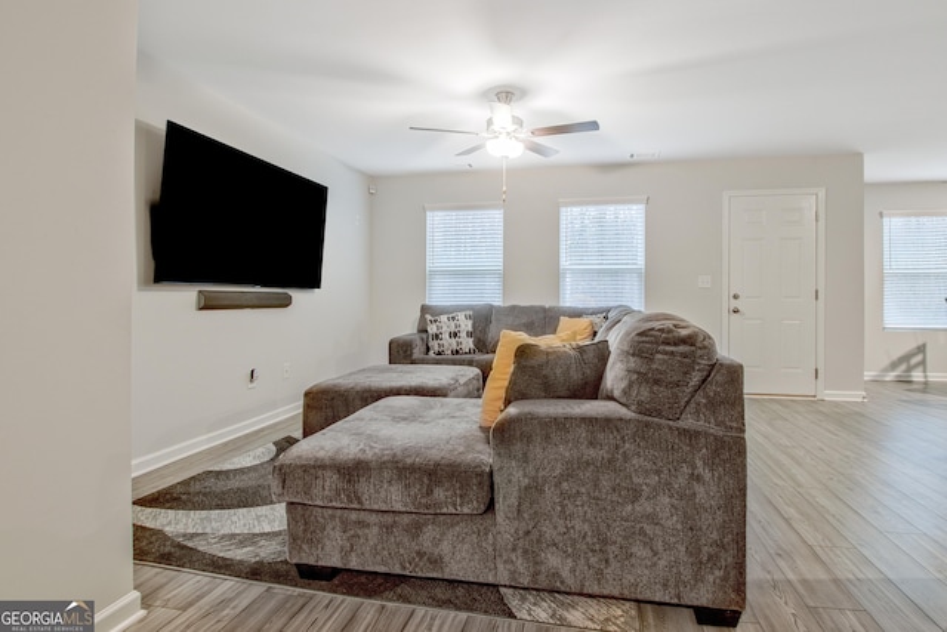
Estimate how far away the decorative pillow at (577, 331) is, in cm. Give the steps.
Opposite edges: (556, 329), (594, 330)
Actual size ≈ 20.0 cm
Size in the image = √((594 - 556)² + (330 - 329)²) = 38 px
Focal length ≈ 500 px
Depth = focal length · actual size / size in the image = 500 · 20.0 / 38 = 263.2 cm
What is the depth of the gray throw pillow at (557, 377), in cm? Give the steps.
Opposite edges: (510, 374), (605, 370)
Actual size ≈ 33.8 cm
Size in the image = √((605 - 510)² + (374 - 370)²) = 95 px
Depth = focal length · actual size / size in the image = 500 · 33.8 / 95 = 177.9 cm
